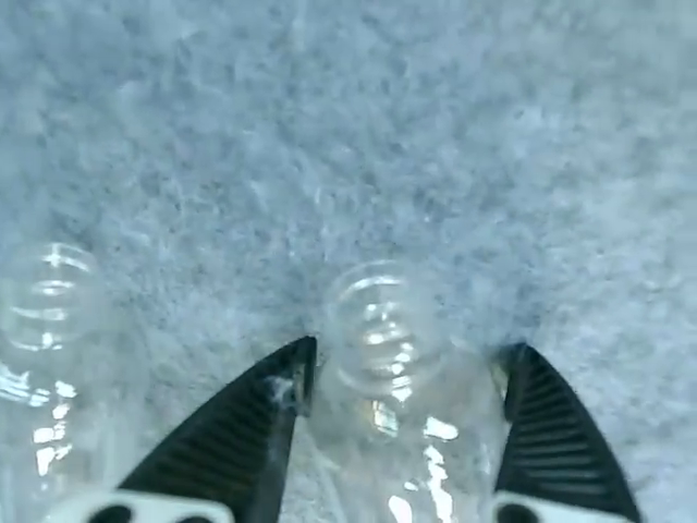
- Roughly how far is point (258, 98) from point (182, 302) in the actual scene?
(a) 9.7 centimeters
(b) 3.3 centimeters
(c) 5.6 centimeters
- c
- distance camera point (415, 294)
(a) 6.6 centimeters
(b) 3.9 centimeters
(c) 11.4 centimeters
(d) 2.3 centimeters
- c
- What's the camera depth reading for point (44, 327)?
(a) 13.5 centimeters
(b) 27.8 centimeters
(c) 57.1 centimeters
- a
- What's the as-the-crow-flies distance from point (415, 294) to point (44, 327)?
(a) 102.4 centimeters
(b) 10.3 centimeters
(c) 47.6 centimeters
(d) 22.1 centimeters
- b
